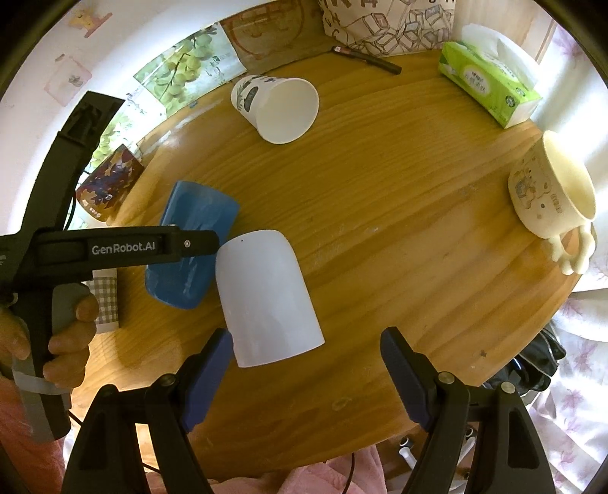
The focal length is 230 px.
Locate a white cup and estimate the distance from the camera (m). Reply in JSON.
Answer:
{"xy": [262, 300], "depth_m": 0.145}

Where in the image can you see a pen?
(365, 59)

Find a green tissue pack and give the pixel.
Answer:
[490, 84]

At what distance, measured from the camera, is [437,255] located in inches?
7.08

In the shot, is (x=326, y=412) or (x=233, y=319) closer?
(x=233, y=319)

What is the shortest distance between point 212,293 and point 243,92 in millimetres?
206

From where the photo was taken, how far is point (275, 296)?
0.15 meters

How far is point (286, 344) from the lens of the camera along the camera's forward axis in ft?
0.46

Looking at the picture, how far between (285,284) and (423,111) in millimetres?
248

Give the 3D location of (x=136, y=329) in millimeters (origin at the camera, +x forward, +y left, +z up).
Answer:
(223, 209, -74)

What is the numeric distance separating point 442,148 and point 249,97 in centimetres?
20.1

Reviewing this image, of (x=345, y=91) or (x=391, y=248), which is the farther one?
(x=345, y=91)

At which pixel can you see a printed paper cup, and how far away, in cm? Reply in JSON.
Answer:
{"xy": [277, 106], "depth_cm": 18.0}

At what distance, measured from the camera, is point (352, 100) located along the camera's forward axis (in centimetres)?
21.9

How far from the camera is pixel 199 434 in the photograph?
190 mm

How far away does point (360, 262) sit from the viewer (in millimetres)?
191

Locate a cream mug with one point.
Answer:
(551, 198)

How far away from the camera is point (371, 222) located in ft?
0.64

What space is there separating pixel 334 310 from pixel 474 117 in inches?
11.44

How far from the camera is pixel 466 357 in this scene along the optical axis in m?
0.16

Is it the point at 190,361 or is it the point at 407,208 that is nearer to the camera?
the point at 190,361

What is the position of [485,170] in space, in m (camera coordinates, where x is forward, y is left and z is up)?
(0.181, -0.189, 0.105)
